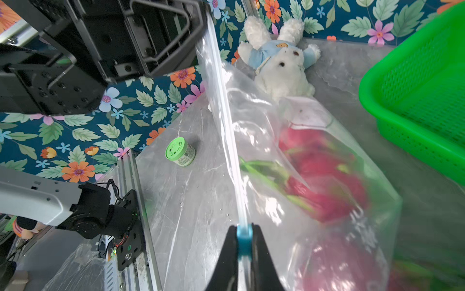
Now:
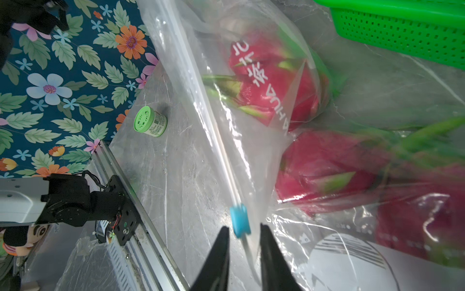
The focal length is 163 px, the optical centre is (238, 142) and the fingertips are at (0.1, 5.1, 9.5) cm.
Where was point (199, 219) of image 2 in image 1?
[204, 274]
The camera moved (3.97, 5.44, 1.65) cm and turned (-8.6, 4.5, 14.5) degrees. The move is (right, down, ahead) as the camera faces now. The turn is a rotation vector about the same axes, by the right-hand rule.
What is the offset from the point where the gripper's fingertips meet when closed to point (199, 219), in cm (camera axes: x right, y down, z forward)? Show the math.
Match in image 1: (204, 274)
Lens distortion: small, but non-square pixels can throw off triangulation
Depth by eye ≈ 31.4 cm
Right of the camera ≈ -7.4 cm
Down from the camera ≈ 13.9 cm
From the fingertips = (right, down, depth) - fingertips = (-7.4, 13.9, 31.4) - (0.1, 5.1, 9.5) = (-7.5, 8.8, 21.9) cm
Would the fingertips close on that exact spot? no
